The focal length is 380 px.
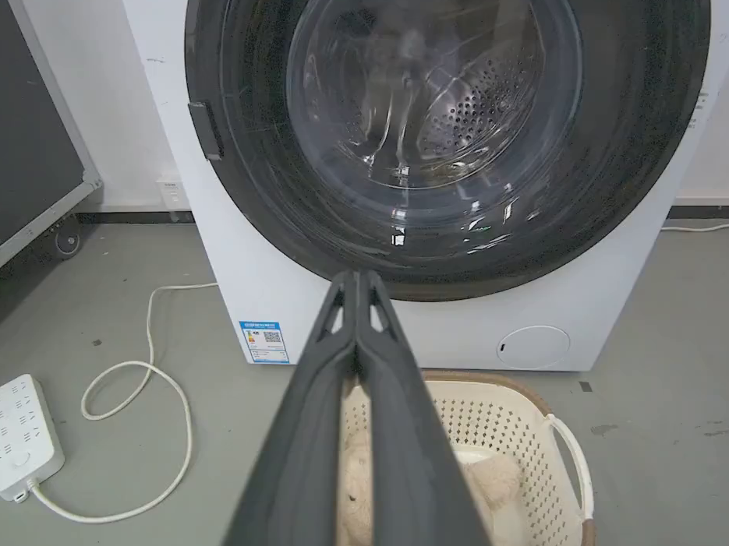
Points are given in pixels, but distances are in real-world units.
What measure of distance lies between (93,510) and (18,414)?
0.847ft

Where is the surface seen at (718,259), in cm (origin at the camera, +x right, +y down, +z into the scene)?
(86.3, -3.2, 89.1)

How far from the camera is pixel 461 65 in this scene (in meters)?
0.402

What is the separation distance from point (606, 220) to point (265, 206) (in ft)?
1.274

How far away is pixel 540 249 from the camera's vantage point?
44.5 centimetres

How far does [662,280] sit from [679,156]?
573mm

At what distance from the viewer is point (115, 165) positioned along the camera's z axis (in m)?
1.090

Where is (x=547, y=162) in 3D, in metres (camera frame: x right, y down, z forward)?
(0.209, -0.127, 0.428)

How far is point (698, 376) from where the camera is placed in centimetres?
66.0

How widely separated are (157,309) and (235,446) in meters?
0.436

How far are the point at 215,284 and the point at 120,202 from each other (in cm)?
51.8

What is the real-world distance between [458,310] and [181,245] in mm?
855

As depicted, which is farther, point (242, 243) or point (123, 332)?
point (123, 332)

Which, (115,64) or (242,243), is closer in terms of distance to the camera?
(242,243)

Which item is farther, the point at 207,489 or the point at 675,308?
the point at 675,308

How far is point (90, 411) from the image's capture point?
0.687 metres

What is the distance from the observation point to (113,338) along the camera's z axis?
82.6cm

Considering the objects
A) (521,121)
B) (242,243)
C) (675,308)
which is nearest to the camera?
(521,121)

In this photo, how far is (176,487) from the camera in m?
0.572

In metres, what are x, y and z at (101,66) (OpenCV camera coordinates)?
(-0.659, -0.518, 0.916)

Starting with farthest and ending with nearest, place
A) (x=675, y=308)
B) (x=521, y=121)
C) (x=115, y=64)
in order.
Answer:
(x=115, y=64) → (x=675, y=308) → (x=521, y=121)

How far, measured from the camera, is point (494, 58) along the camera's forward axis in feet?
1.285

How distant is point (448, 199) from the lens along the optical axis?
49.5cm
